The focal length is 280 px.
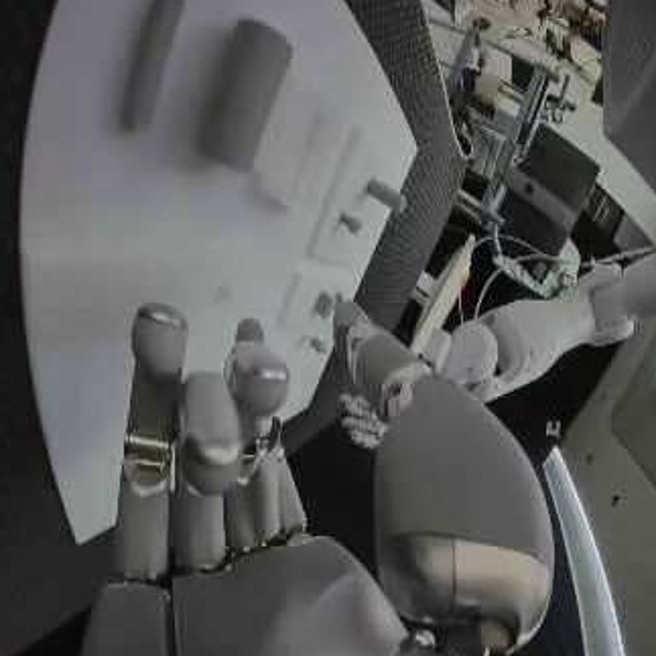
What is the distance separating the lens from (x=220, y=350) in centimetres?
22.0

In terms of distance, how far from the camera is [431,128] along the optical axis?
0.360 metres

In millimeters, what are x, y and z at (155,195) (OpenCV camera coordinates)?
(-90, -60, 123)

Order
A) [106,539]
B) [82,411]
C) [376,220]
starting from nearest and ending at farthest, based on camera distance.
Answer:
[82,411] < [106,539] < [376,220]

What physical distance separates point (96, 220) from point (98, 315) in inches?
1.65

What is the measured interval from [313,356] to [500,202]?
1164 mm

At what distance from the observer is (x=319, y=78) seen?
171 mm

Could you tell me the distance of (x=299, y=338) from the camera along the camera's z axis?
331mm

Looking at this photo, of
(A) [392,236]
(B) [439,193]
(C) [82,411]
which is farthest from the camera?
(B) [439,193]

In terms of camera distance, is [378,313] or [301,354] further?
[378,313]

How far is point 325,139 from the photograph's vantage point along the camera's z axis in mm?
206

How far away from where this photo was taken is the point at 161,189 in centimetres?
12.4

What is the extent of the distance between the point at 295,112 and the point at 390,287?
0.424m

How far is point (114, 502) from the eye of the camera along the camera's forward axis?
176 mm

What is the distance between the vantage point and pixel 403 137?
0.303m

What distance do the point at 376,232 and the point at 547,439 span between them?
3172 mm

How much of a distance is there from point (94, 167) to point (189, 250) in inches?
2.83

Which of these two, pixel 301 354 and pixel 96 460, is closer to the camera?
pixel 96 460

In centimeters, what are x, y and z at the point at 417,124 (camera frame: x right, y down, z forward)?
(11.8, -21.8, 32.2)

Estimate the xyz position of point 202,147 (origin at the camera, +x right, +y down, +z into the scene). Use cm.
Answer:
(-6.8, -8.3, 13.2)

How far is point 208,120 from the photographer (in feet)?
0.417

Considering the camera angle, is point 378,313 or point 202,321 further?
point 378,313

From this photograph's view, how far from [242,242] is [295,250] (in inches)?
2.52
